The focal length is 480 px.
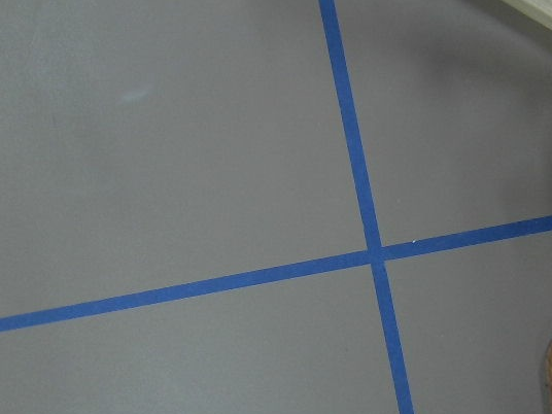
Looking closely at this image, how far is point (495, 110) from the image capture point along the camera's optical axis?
1.031 feet

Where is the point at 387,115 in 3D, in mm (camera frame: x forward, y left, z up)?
(323, -76, 62)

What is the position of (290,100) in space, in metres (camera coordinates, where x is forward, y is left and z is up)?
(0.329, -0.010, 0.074)

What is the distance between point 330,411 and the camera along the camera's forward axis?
34.4 centimetres

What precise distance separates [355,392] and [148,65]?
275mm

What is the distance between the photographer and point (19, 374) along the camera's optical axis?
371 millimetres

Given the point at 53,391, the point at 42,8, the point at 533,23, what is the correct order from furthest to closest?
the point at 53,391, the point at 42,8, the point at 533,23

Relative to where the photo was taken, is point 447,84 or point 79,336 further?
point 79,336

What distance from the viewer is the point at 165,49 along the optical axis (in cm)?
33.7

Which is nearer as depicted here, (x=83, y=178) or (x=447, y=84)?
(x=447, y=84)

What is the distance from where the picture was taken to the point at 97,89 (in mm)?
345

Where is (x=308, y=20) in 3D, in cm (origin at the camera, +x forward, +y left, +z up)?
(32.4, -2.2, 12.8)

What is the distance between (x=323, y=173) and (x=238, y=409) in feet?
0.599

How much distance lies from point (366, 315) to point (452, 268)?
0.225 ft

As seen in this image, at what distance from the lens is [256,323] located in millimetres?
346

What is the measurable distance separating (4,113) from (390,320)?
1.034ft

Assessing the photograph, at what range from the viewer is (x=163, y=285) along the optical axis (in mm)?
351

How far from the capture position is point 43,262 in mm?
360

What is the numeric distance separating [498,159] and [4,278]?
0.366m

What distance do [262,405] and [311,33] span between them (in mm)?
266

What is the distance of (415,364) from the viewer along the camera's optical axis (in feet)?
1.097

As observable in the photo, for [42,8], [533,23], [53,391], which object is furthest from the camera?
[53,391]

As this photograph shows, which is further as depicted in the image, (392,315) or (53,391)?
(53,391)
